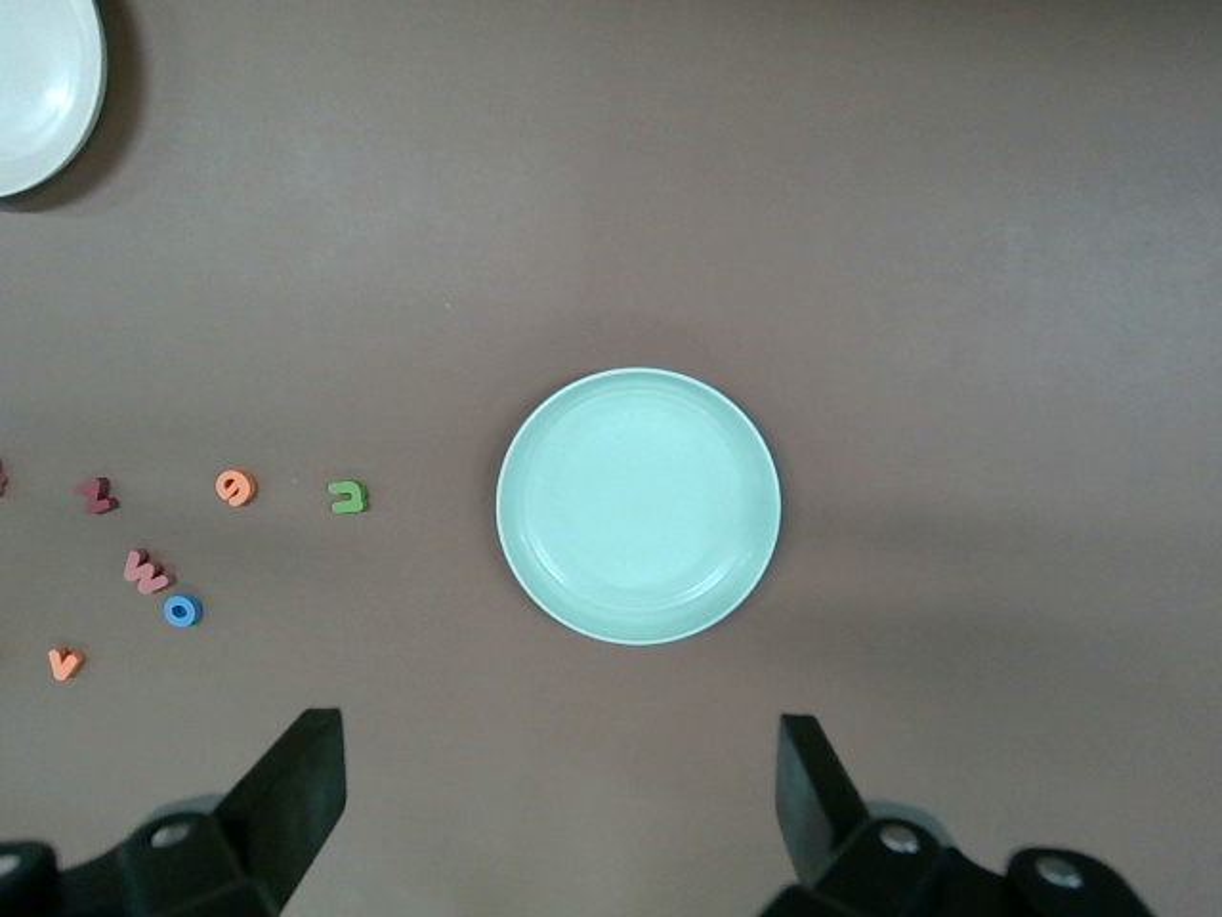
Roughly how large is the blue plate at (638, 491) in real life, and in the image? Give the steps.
Real size ~ 19.8 cm
Edge pixels: (497, 506), (779, 506)
Apparent size = 779 - 497 = 282 px
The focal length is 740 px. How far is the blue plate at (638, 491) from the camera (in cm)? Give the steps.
Depth = focal length * real size / apparent size = 740 * 19.8 / 282 = 52.0 cm
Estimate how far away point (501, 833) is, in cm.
59.6
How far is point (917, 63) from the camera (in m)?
0.48
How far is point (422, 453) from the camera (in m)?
0.54
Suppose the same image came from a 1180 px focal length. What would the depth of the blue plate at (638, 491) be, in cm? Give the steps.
Depth = focal length * real size / apparent size = 1180 * 19.8 / 282 = 82.9 cm
